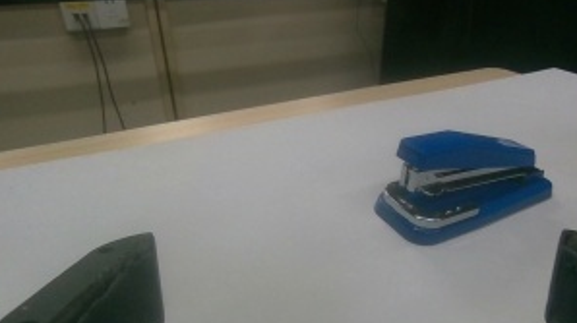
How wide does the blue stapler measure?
6.8 centimetres
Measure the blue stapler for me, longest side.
11.6 centimetres
